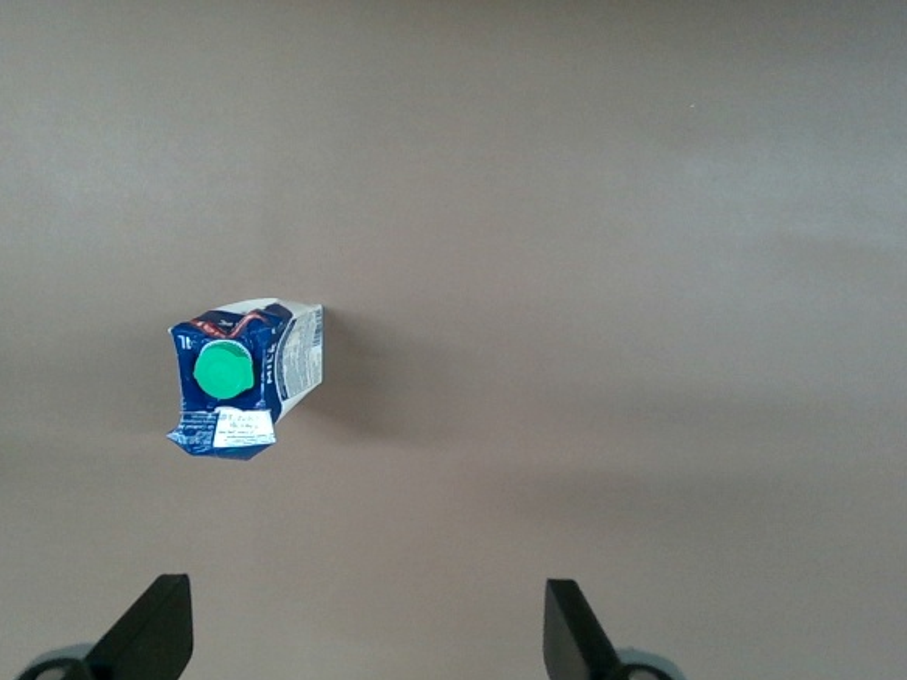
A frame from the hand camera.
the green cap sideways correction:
9.2 cm left.
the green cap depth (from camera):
33.3 cm.
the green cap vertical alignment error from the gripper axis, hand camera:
4.1 cm up.
